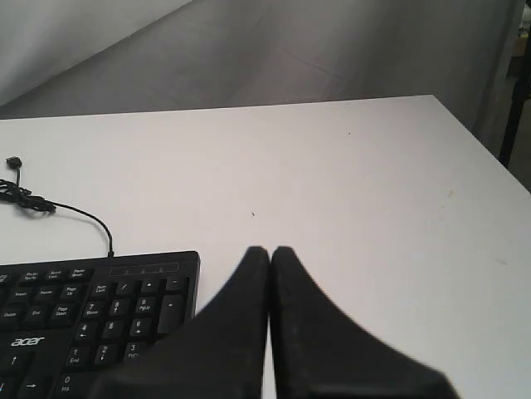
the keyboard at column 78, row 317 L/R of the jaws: left
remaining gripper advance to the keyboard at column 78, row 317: 157 mm
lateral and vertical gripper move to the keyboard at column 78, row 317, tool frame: left: 140 mm, down: 130 mm
